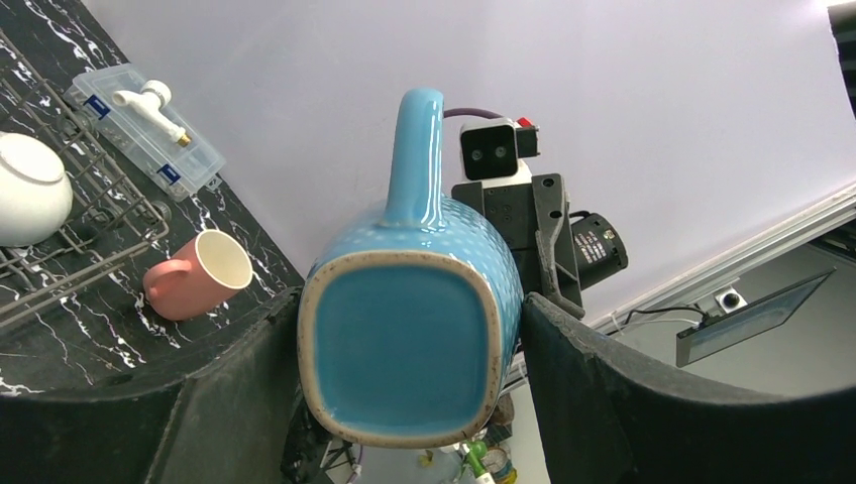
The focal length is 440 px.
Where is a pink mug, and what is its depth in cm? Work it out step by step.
Pixel: (206, 272)
Edge pixels: (178, 250), (216, 305)
Apparent size = √((216 - 178)² + (305 - 250)²) = 67 px
Physical size ≈ 7.5 cm
Depth = focal length · physical size / apparent size = 440 · 7.5 / 67 = 49.3 cm
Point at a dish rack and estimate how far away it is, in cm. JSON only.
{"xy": [111, 212], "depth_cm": 49.3}
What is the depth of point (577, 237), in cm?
36.8
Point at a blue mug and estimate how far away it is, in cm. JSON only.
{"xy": [411, 299], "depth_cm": 10.3}
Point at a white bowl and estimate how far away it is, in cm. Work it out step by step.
Pixel: (36, 197)
Edge pixels: (36, 139), (36, 242)
Apparent size = 242 - 139 = 103 px
Physical size ≈ 9.8 cm
Depth = focal length · physical size / apparent size = 440 · 9.8 / 103 = 41.9 cm
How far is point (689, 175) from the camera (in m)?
0.735
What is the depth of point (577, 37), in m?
0.679
